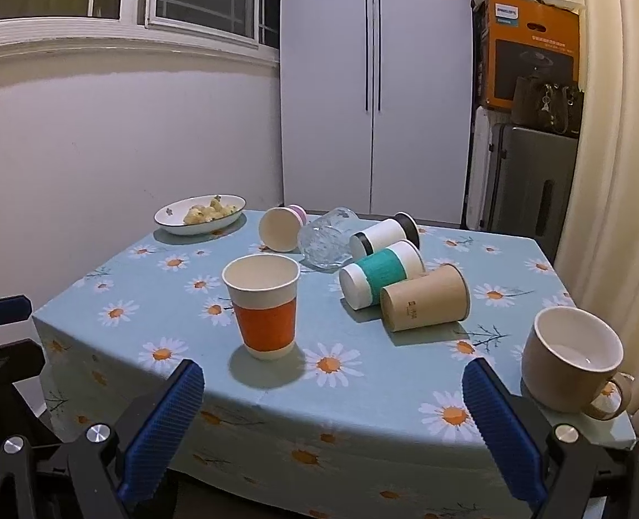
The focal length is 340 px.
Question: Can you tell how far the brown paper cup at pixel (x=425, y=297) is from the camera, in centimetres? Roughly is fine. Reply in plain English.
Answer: In camera coordinates, the brown paper cup at pixel (x=425, y=297) has a depth of 35 cm.

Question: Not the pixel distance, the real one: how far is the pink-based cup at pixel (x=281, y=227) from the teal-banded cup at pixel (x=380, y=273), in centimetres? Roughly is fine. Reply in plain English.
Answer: The Euclidean distance from the pink-based cup at pixel (x=281, y=227) to the teal-banded cup at pixel (x=380, y=273) measures 22 cm.

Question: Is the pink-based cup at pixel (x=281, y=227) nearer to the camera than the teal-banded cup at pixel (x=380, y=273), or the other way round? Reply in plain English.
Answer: Of the pink-based cup at pixel (x=281, y=227) and the teal-banded cup at pixel (x=380, y=273), the one nearer the lens is the teal-banded cup.

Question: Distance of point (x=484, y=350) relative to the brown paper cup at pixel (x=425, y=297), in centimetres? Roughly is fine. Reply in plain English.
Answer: The Euclidean distance from the brown paper cup at pixel (x=425, y=297) to point (x=484, y=350) measures 9 cm.

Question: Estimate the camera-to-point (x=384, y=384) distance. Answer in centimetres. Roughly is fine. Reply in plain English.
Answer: Along the camera's viewing axis, point (x=384, y=384) is 30 cm out.

